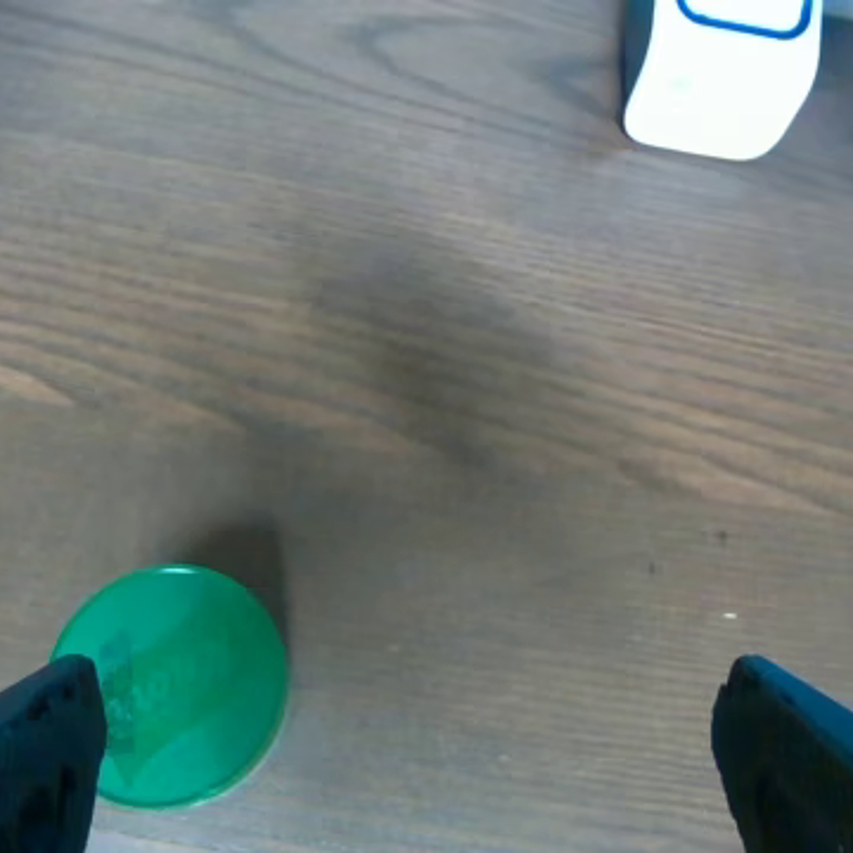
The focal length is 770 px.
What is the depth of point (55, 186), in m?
0.37
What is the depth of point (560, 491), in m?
0.34
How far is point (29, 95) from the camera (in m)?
0.39
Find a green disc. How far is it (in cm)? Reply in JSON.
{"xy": [174, 631], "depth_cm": 21.3}
